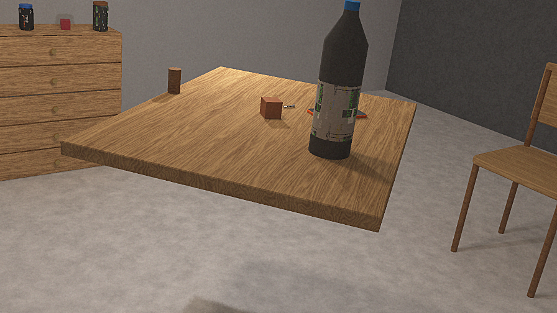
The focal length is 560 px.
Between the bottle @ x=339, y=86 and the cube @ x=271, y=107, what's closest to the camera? It looks like the bottle is nearer.
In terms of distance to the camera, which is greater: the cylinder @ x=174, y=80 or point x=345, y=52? The cylinder @ x=174, y=80 is further.
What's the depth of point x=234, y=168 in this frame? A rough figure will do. It's about 1.1 meters away.
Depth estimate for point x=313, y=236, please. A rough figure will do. Roughly 2.5 meters.
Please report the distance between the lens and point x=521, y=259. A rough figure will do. Approximately 2.6 meters.
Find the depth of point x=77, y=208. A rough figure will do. Around 2.5 meters.
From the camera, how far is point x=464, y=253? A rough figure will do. Point x=464, y=253 sits about 2.6 meters away.
